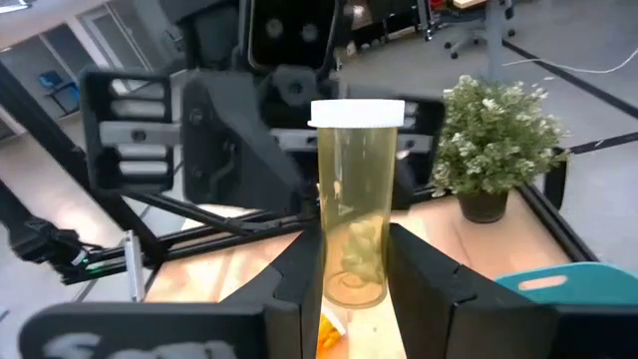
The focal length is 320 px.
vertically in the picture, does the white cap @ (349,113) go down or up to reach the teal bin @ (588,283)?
down
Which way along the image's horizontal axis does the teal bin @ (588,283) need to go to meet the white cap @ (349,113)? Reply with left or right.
left
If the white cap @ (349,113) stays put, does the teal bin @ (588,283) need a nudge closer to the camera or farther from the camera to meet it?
closer
